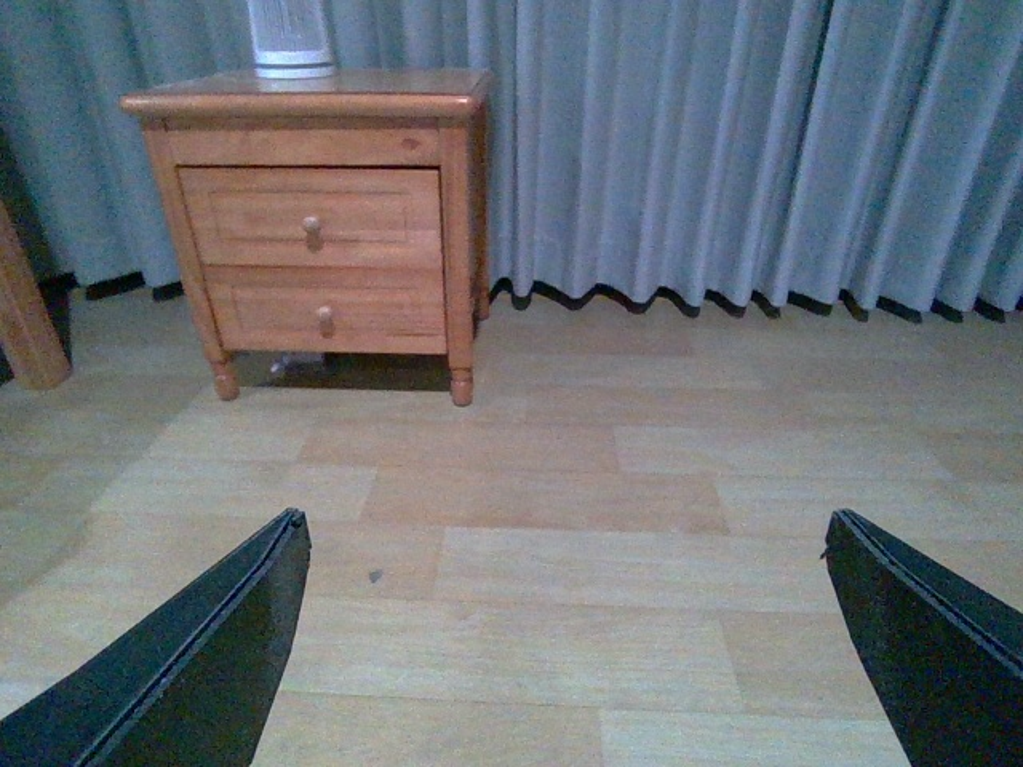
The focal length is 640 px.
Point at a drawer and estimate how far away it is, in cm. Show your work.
Location: (258, 216)
Endpoints: (188, 216), (438, 219)
Size in the image = sqrt((438 - 188)**2 + (219 - 216)**2) = 250 px
Real size ~ 35.8 cm
Depth = focal length * real size / size in the image = 640 * 35.8 / 250 = 91.6 cm
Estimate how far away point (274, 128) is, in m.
0.859
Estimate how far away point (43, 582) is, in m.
0.765
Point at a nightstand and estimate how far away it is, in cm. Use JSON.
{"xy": [325, 198], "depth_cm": 89.4}
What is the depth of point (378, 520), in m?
0.876
